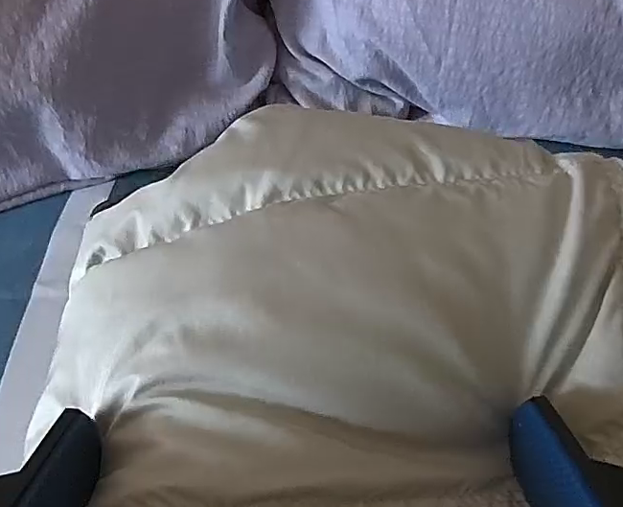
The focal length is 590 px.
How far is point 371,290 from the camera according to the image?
116mm

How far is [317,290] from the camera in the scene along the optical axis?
0.117 meters

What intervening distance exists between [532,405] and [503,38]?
0.242 meters

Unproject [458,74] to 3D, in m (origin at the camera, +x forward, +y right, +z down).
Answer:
(0.311, 0.081, -0.099)

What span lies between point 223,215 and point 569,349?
8.2 centimetres

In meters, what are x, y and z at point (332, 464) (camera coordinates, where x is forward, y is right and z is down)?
(0.103, 0.004, 0.038)

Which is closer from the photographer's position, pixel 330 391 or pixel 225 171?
pixel 330 391

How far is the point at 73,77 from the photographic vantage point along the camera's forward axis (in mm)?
291

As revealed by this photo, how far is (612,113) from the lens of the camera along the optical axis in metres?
0.320

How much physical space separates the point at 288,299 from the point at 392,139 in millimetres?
50

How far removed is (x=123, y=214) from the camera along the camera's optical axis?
0.145 metres

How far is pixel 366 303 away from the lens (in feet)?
0.378

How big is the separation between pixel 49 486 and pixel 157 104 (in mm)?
270

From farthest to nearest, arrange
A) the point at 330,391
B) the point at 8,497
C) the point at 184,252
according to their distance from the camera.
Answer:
the point at 184,252
the point at 330,391
the point at 8,497

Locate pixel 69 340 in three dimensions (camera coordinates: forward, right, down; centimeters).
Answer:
(13.2, -5.7, 2.1)

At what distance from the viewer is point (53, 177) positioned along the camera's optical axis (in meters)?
0.333

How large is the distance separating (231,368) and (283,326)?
0.042 ft

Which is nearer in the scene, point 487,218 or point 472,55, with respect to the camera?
point 487,218

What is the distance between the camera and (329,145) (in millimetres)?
140

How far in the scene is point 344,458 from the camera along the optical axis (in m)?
0.104

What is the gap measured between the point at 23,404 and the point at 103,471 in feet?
0.488

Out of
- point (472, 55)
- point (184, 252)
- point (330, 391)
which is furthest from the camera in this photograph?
point (472, 55)

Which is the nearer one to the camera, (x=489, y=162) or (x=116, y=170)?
(x=489, y=162)
